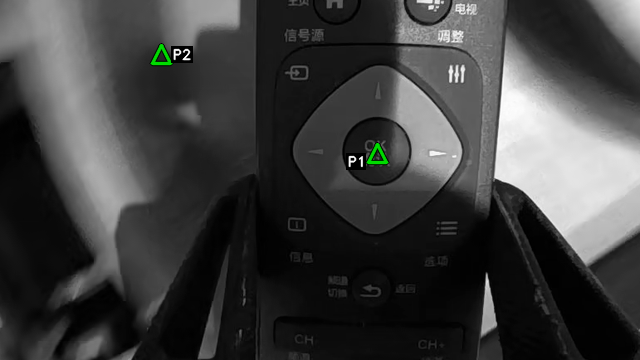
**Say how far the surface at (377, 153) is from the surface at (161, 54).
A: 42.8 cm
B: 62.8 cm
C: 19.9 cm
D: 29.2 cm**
C

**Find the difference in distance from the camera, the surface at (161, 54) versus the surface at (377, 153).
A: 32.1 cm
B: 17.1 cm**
B

